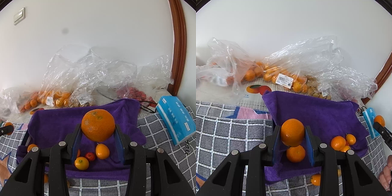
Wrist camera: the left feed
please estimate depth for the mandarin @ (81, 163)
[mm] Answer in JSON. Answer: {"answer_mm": 157}
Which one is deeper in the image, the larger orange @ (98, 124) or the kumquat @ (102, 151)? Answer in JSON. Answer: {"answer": "kumquat"}
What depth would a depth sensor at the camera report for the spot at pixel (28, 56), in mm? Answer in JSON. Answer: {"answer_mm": 344}
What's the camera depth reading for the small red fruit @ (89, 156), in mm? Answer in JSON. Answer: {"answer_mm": 179}
